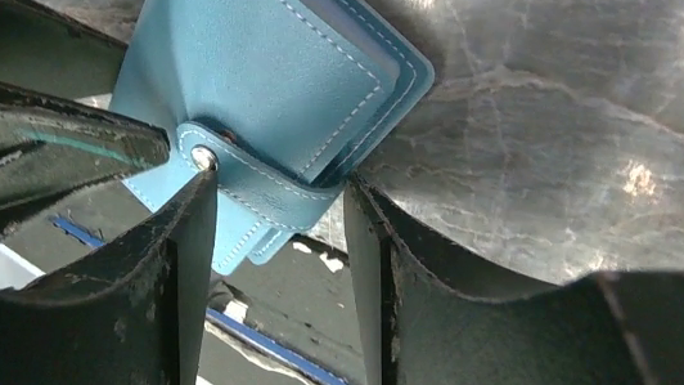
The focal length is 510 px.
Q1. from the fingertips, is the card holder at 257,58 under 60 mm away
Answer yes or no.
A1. Yes.

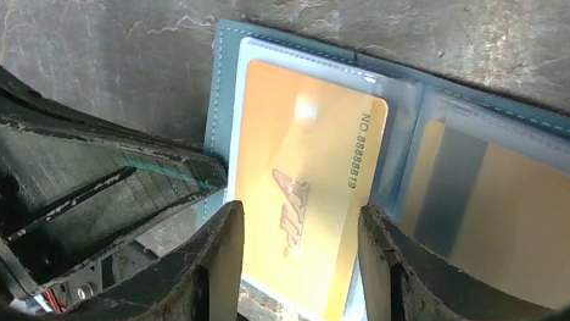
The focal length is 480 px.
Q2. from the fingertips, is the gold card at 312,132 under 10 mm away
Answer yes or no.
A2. No.

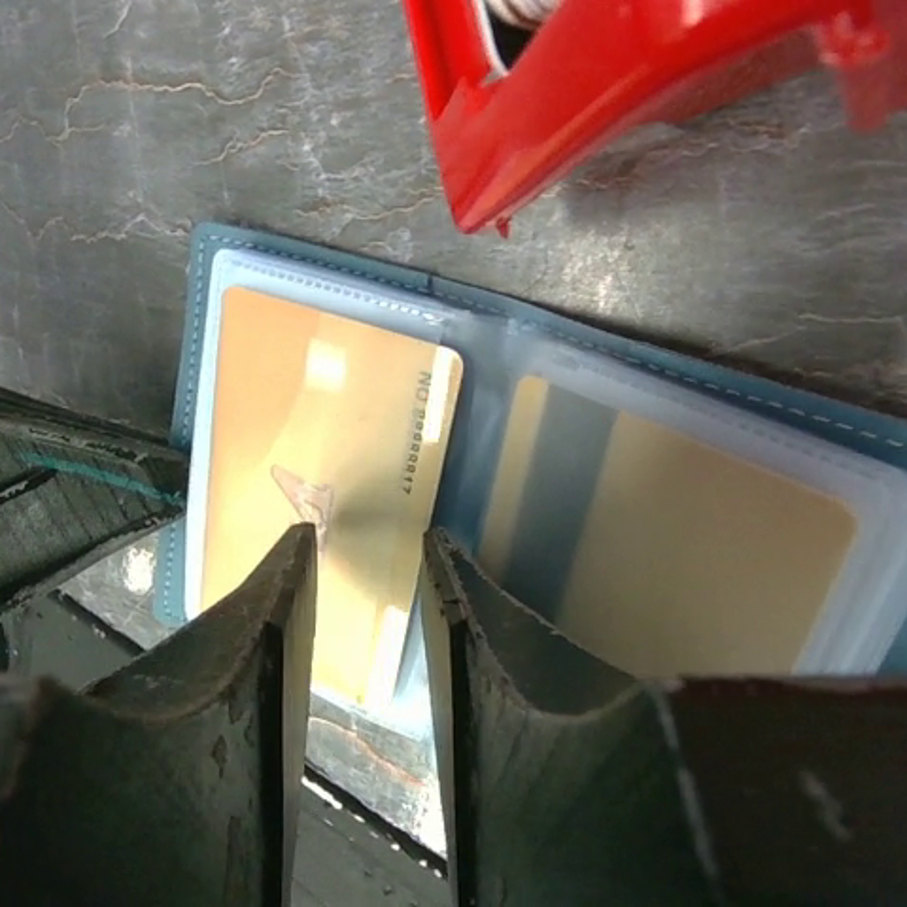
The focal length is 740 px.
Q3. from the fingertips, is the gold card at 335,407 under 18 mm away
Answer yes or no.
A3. No.

